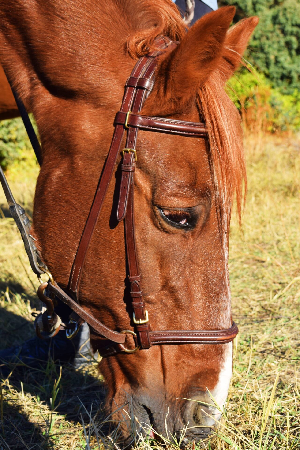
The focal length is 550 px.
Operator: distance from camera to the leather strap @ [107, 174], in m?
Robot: Approximately 0.839 m.
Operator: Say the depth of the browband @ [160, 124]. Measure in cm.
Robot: Approximately 82.2 cm.
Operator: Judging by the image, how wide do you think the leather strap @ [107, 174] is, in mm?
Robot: Approximately 14 mm.
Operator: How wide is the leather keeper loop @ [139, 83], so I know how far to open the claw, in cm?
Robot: Approximately 1.4 cm.
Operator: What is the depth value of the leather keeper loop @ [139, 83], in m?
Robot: Approximately 0.824 m.
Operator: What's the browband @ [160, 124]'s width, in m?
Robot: Approximately 0.019 m.
